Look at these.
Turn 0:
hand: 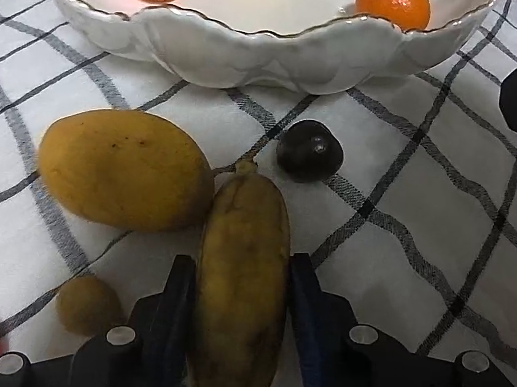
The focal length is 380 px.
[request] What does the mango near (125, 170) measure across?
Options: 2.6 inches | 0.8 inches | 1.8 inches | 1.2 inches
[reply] 1.8 inches
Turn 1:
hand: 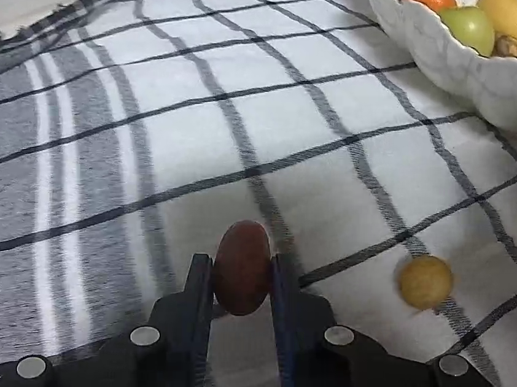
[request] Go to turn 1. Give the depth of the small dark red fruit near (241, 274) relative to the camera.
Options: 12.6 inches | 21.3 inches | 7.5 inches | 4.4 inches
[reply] 4.4 inches
